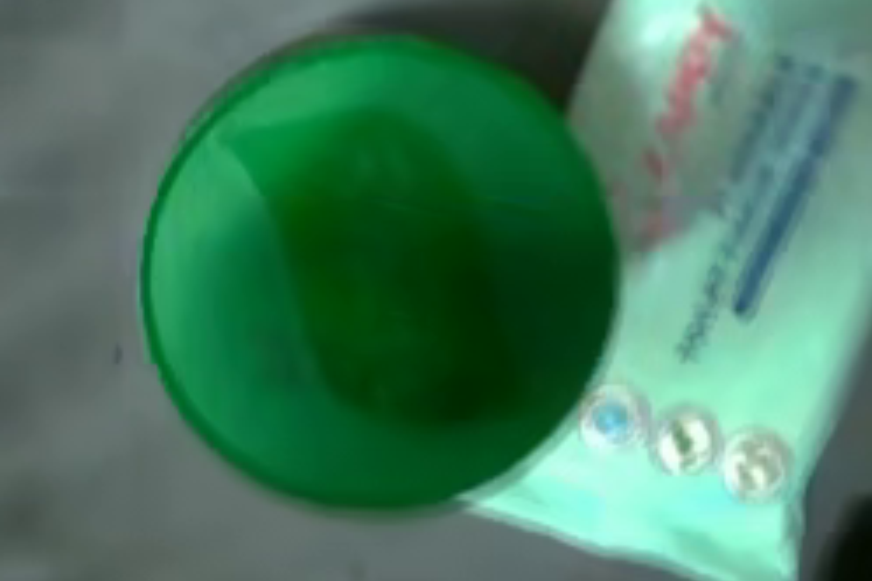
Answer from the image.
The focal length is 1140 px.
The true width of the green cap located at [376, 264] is 0.063 m.
